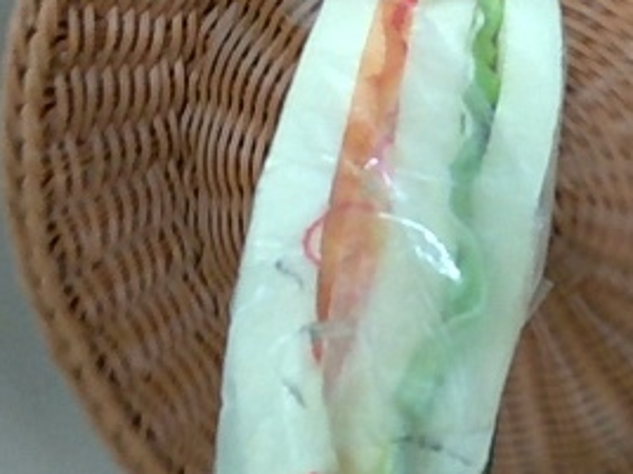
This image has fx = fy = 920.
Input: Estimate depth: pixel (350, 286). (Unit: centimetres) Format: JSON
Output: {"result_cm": 13.3}
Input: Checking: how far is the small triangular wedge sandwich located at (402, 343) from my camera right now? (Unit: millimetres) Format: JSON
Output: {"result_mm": 130}
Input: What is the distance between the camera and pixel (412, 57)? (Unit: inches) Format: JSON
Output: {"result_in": 5.9}
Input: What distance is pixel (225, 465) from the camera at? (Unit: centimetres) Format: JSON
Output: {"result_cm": 13.0}
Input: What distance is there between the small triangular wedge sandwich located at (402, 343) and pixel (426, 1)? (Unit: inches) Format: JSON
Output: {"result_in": 2.5}
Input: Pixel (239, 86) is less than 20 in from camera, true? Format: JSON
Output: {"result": true}
